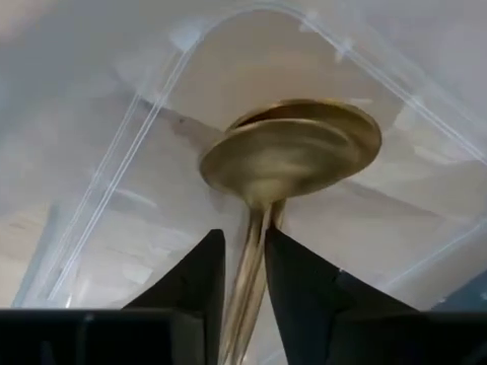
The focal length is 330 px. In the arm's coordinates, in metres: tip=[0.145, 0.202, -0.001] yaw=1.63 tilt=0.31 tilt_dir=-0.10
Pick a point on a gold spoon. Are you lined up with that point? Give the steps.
Gold spoon: at (291, 147)
Where the gripper would land: (249, 226)
Offset right in the picture ≈ 0.010 m
Offset up in the picture ≈ 0.033 m
Picture right, in the arm's axes = (cos(yaw), sin(yaw)) = (cos(1.63), sin(1.63)) = (-0.059, 0.998)
Picture up, in the arm's axes = (-sin(yaw), cos(yaw)) = (-0.998, -0.059)
Move = offset right * picture right + offset up * picture up = 0.010 * (-0.059, 0.998) + 0.033 * (-0.998, -0.059) = (-0.034, 0.008) m
New position = tip + move = (0.145, 0.202) + (-0.034, 0.008) = (0.111, 0.210) m
Distance to move = sqrt((-0.034)^2 + 0.008^2) = 0.035 m
Lined up (within 0.02 m)? 0.035 >= 0.02, so no
